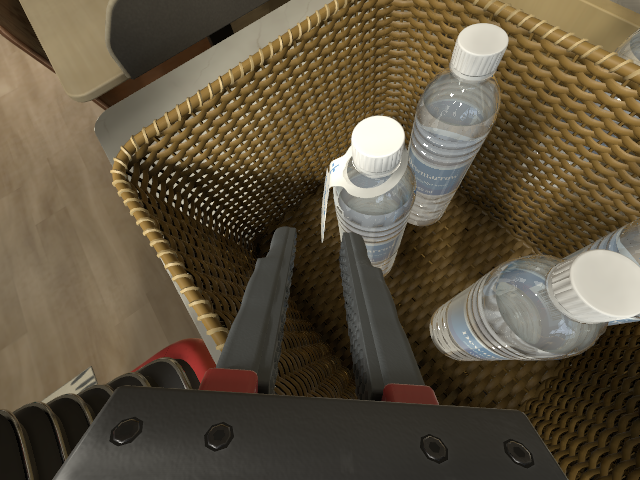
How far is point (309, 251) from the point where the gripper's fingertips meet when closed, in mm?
242

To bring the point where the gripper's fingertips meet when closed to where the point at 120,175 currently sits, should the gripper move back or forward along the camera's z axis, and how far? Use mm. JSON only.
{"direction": "forward", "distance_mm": 74}

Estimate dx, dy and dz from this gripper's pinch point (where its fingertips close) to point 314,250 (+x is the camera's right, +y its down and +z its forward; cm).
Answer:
(-0.6, 1.2, 24.2)

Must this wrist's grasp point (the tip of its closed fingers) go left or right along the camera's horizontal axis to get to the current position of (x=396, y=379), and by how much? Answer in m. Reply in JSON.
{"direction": "right", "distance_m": 0.020}

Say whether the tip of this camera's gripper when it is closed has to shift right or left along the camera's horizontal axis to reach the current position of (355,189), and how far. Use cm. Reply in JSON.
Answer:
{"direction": "right", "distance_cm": 2.5}

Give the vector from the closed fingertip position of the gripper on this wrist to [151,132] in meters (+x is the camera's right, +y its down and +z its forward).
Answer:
(-0.142, -0.093, 0.089)

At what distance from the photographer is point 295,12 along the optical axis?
0.613m

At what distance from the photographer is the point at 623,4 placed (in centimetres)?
37.6

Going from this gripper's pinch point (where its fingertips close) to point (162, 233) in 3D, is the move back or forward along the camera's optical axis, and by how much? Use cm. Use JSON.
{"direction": "forward", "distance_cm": 5.5}

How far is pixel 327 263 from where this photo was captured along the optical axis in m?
0.401

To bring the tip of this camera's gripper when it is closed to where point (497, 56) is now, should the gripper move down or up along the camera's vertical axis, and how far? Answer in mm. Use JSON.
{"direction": "up", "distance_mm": 120}

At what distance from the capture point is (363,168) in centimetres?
18.8

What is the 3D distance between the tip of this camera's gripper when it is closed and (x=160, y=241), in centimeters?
12.1

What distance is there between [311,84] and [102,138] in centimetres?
44.3

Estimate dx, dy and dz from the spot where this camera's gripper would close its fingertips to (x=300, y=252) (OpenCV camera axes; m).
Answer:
(-0.025, 0.015, 0.241)

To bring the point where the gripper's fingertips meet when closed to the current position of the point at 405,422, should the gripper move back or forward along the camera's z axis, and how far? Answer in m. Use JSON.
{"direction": "back", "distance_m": 0.112}

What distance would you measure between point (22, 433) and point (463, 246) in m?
0.951

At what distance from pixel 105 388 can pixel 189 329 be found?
460 millimetres

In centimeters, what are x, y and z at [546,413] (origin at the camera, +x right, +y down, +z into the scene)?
(21.3, 16.3, 28.5)

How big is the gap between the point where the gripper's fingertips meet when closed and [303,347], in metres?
0.158
